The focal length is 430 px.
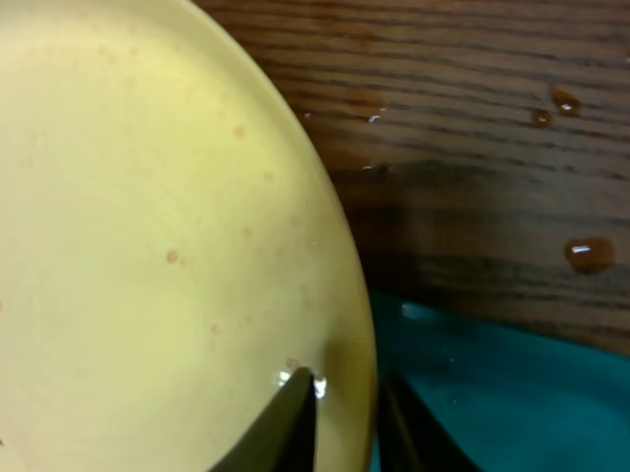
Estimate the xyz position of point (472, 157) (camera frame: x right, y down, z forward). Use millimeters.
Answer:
(43, -21, 114)

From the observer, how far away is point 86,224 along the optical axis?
0.141 meters

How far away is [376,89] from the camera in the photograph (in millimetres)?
121

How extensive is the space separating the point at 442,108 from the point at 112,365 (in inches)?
5.04

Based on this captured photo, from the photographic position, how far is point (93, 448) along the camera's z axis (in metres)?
0.141

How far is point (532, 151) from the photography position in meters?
0.109

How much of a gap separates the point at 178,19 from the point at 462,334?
0.126 m

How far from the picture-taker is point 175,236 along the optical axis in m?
0.131

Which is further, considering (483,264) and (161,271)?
(161,271)

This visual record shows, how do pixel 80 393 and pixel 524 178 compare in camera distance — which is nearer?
pixel 524 178

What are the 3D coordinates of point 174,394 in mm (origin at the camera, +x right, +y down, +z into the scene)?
(-42, 48, 133)

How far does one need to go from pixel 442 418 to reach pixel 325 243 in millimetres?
57

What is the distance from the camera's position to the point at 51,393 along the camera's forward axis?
14.7 centimetres

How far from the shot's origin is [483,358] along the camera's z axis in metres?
0.110

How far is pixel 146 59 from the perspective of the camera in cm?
13.6

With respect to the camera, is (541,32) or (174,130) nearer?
(541,32)

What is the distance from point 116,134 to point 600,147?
13.9cm

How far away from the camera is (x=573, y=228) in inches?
4.18

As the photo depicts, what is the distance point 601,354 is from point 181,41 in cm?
14.8

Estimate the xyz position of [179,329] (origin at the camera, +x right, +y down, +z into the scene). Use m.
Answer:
(-0.041, 0.028, 0.133)

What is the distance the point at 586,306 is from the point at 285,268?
7.9 cm
